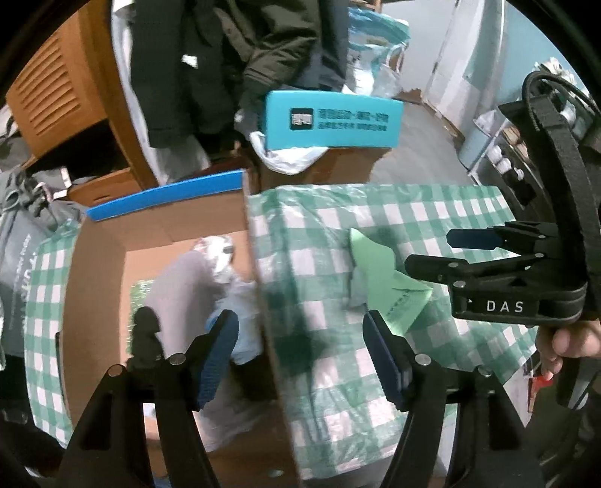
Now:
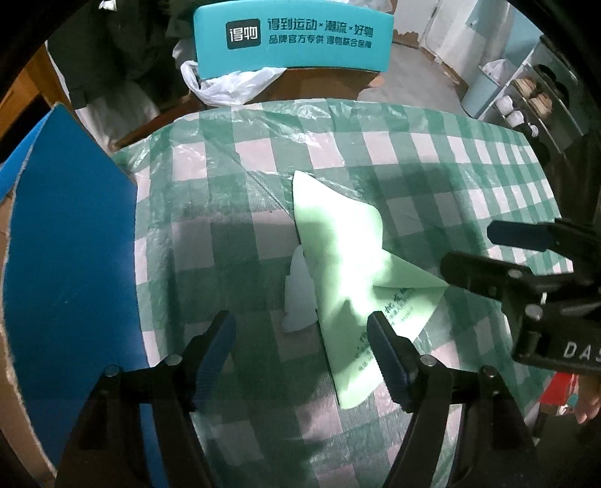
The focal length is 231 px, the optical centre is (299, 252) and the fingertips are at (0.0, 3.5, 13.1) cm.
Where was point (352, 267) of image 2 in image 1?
[381, 278]
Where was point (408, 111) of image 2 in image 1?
[410, 189]
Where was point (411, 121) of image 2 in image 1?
[412, 195]
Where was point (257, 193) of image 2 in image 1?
[331, 238]
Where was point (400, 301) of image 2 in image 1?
[406, 297]
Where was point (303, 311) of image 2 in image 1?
[360, 297]
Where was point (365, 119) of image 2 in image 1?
[385, 196]
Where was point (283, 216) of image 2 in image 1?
[346, 251]
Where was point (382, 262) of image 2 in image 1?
[396, 276]
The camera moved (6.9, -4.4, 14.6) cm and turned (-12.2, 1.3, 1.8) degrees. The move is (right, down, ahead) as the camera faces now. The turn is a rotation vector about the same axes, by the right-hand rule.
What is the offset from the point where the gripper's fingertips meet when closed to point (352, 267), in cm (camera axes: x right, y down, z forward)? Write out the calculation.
Same point in image 1: (381, 278)
Lens distortion: small
Without the rotation = (381, 278) rotated by (12.2, -1.3, -1.8) degrees = (375, 226)
Disparity in y = 226 - 267 = -41 px
Pixels from centre = 226 - 252 = -26 px
Depth = (focal length * move down - pixels from centre * move ahead) / disparity = (231 * (-4.4) - (-26) * 14.6) / (-41) = (-1016.4 - (-379.6)) / (-41) = -636.8 / (-41) = 15.5 cm
Right of the camera = (x - centre x) * depth / focal length = (352 - 299) * 15.5 / 231 = 3.6 cm
Down from the camera = (y - centre y) * depth / focal length = (267 - 252) * 15.5 / 231 = 1.0 cm
From the fingertips = (right, down, depth) - fingertips = (3.6, 1.0, 15.5) - (0.0, 3.5, 13.1) = (3.6, -2.5, 2.4) cm
Between the fingers? no
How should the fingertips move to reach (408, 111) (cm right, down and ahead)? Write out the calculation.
Same point in image 1: (410, 189)
Lens distortion: too large to triangulate
Estimated depth ≈ 19.5 cm
Right of the camera ≈ 11.9 cm
Down from the camera ≈ -15.4 cm
From the fingertips = (right, down, depth) - fingertips = (11.9, -15.4, 19.5) - (0.0, 3.5, 13.1) = (11.9, -18.9, 6.4) cm
Between the fingers? no
